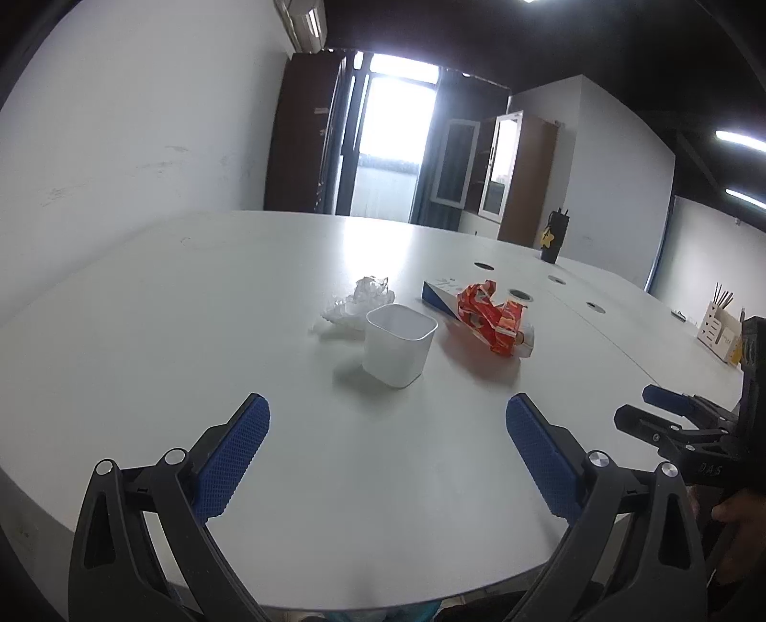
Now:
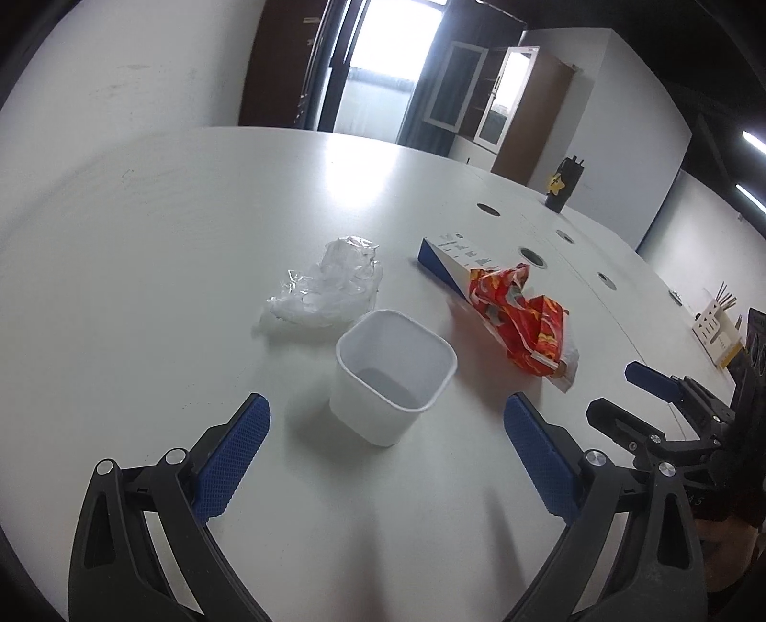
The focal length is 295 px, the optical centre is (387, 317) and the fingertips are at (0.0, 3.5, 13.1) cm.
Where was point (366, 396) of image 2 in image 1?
[385, 338]
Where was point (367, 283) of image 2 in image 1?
[384, 298]
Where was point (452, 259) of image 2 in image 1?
[445, 292]
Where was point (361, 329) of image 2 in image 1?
[381, 312]
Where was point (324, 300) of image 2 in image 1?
[357, 310]
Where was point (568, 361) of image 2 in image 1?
[525, 332]
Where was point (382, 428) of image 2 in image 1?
[397, 365]
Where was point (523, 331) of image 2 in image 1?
[489, 319]
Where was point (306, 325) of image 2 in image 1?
[347, 325]
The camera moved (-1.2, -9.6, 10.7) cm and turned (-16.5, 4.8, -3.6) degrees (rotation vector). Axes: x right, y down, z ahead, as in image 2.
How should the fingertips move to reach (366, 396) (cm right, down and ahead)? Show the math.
Match in image 1: (385, 338)
Lens distortion: small
Without the rotation = (385, 338) rotated by (16.5, -4.8, 3.6) degrees = (361, 251)
Parallax in y = 251 - 396 = -145 px
Pixels from centre = 251 - 317 = -66 px
Depth = (focal length · move down - pixels from centre · move ahead) / parallax = (295 · (-9.6) - (-66) · 10.7) / (-145) = (-2832 - (-706.2)) / (-145) = -2125.8 / (-145) = 14.7 cm
Right of the camera = (x - centre x) · depth / focal length = (366 - 387) · 14.7 / 295 = -1.0 cm
Down from the camera = (y - centre y) · depth / focal length = (396 - 317) · 14.7 / 295 = 3.9 cm
From the fingertips = (right, down, depth) - fingertips = (-1.0, 3.9, 14.7) - (0.0, 3.5, 13.1) = (-1.0, 0.4, 1.6) cm
Between the fingers? maybe
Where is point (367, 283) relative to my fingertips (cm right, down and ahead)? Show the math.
Match in image 1: (384, 298)
Lens distortion: small
Without the rotation = (384, 298) rotated by (16.5, -4.8, 3.6) degrees = (362, 207)
Parallax in y = 207 - 283 = -76 px
Pixels from centre = 207 - 317 = -110 px
Depth = (focal length · move down - pixels from centre · move ahead) / parallax = (295 · (-9.6) - (-110) · 10.7) / (-76) = (-2832 - (-1177)) / (-76) = -1655 / (-76) = 21.8 cm
Right of the camera = (x - centre x) · depth / focal length = (367 - 387) · 21.8 / 295 = -1.5 cm
Down from the camera = (y - centre y) · depth / focal length = (283 - 317) · 21.8 / 295 = -2.5 cm
From the fingertips = (right, down, depth) - fingertips = (-1.5, -2.5, 21.8) - (0.0, 3.5, 13.1) = (-1.5, -6.0, 8.7) cm
Between the fingers? no
